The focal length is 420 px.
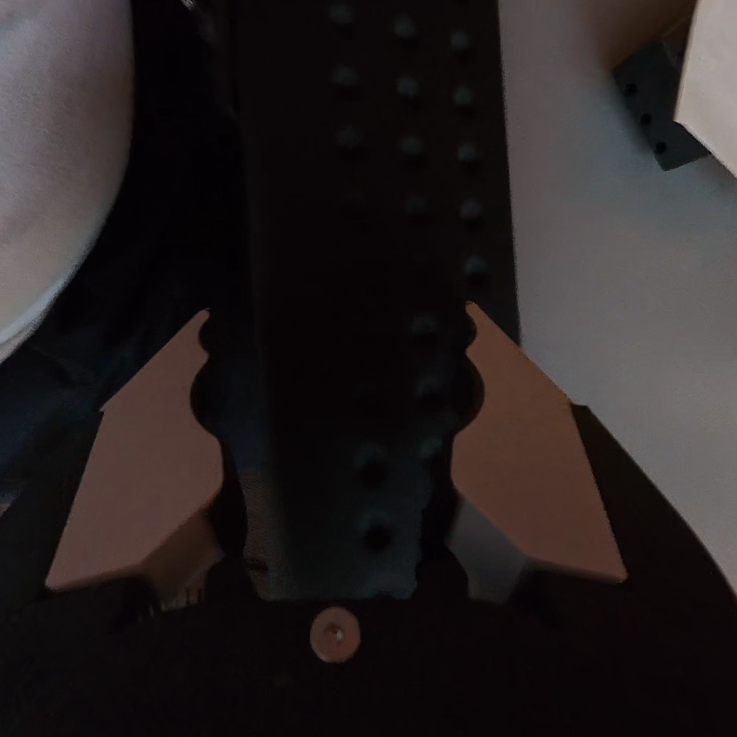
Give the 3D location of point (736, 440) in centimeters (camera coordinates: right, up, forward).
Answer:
(20.7, -3.8, 25.9)

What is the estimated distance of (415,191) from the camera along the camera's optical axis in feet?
0.483

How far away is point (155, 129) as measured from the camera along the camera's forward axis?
19.2 centimetres

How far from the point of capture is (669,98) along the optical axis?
200 mm

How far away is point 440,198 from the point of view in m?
0.152

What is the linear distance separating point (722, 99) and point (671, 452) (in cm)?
17.0

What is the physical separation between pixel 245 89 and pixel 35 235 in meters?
0.096

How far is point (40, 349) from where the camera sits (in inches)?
7.56

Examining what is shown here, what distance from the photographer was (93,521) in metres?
0.066

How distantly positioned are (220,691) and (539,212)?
0.206 meters

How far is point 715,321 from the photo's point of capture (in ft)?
0.816

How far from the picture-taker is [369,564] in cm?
14.4

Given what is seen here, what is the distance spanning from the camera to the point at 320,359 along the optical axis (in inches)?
5.32

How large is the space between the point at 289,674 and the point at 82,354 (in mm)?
211

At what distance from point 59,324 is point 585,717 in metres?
0.233

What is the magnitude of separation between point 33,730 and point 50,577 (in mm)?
20

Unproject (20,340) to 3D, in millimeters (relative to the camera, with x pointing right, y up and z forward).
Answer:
(-155, 13, 177)

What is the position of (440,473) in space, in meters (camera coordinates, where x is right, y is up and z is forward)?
(0.024, -0.036, 0.153)
